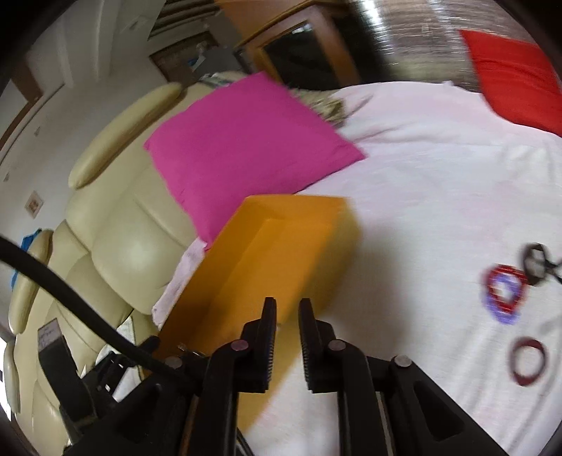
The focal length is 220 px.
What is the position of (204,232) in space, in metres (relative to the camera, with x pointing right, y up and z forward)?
(-0.153, 0.028, 0.393)

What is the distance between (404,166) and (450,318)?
0.895 feet

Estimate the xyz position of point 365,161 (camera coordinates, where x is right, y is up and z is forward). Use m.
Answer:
(0.162, 0.173, 0.390)

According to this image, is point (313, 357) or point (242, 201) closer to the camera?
point (313, 357)

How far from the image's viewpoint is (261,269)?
0.32 meters

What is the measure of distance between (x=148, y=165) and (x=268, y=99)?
0.37m

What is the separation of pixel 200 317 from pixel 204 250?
15.0 cm

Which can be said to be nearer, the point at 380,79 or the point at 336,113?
the point at 336,113

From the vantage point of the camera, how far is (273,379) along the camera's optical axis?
0.19m

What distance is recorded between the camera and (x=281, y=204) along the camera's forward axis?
1.056 feet

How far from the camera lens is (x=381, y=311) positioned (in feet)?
0.65

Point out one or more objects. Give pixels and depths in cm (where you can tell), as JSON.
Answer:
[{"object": "box", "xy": [281, 246], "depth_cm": 33.3}, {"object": "dark red ring bangle", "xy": [529, 361]}]

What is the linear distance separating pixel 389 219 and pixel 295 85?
0.81 m

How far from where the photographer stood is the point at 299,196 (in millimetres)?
278

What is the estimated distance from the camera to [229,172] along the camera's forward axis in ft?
1.20

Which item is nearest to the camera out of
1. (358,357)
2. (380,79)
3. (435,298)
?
(358,357)

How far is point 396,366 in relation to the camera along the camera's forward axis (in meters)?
0.06

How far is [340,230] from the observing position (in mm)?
218
